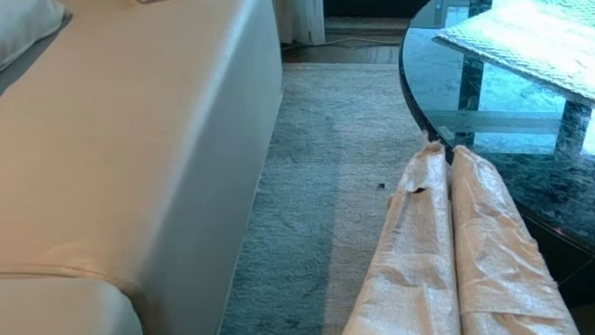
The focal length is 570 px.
Q1. What distance is point (340, 141) from the camera at? A rough figure will do.
A1. 1395 millimetres

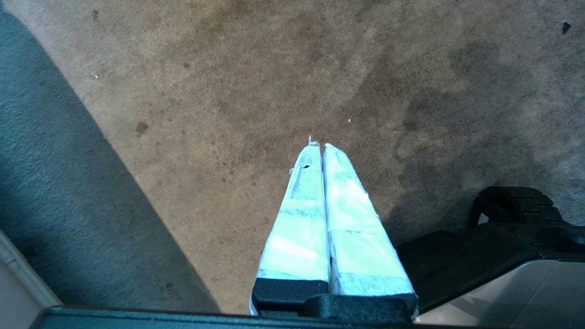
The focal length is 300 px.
Q2. What distance is point (151, 185) from the camera at? A rough figure will do.
A2. 558 millimetres

